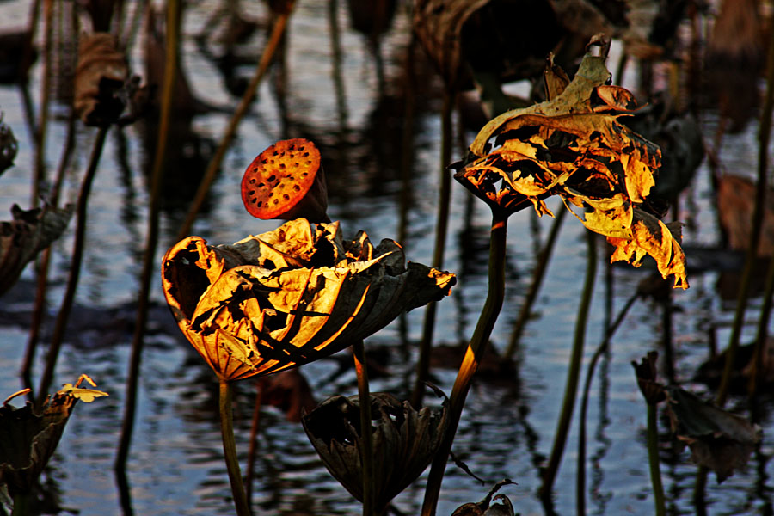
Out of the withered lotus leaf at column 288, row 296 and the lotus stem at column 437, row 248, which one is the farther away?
lotus stem
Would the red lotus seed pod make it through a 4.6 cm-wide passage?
no
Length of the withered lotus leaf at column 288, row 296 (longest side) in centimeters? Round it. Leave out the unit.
25
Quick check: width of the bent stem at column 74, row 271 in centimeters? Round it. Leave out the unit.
1
